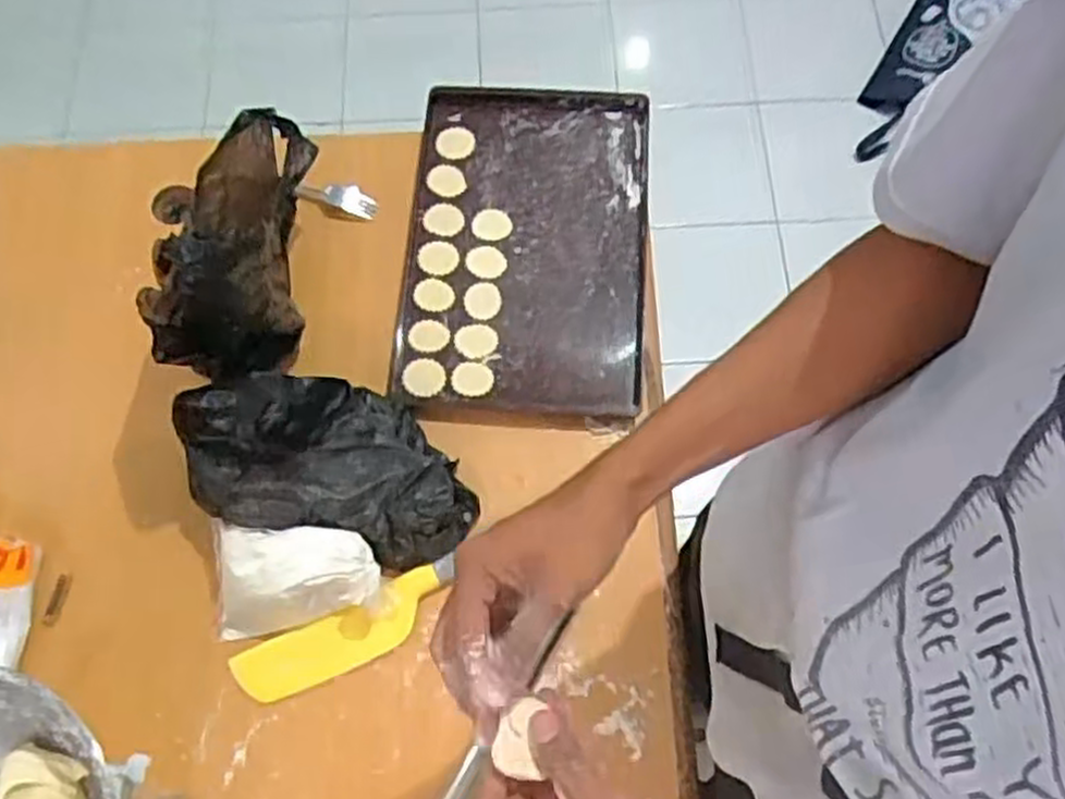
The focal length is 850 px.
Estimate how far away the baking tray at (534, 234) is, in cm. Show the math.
Opposite edges: (518, 88), (518, 414)
Actual size ≈ 33.4 cm
Apparent size = 414 - 88 = 326 px
Depth = focal length × actual size / apparent size = 850 × 33.4 / 326 = 87.1 cm
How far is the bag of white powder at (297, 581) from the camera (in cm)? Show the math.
Opposite edges: (217, 580), (382, 580)
Actual size ≈ 14.1 cm
Apparent size = 382 - 217 = 165 px
Depth = focal length × actual size / apparent size = 850 × 14.1 / 165 = 72.6 cm
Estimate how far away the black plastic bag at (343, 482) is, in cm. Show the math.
Opposite edges: (171, 416), (479, 505)
Actual size ≈ 27.6 cm
Apparent size = √((479 - 171)² + (505 - 416)²) = 321 px
Depth = focal length × actual size / apparent size = 850 × 27.6 / 321 = 73.1 cm
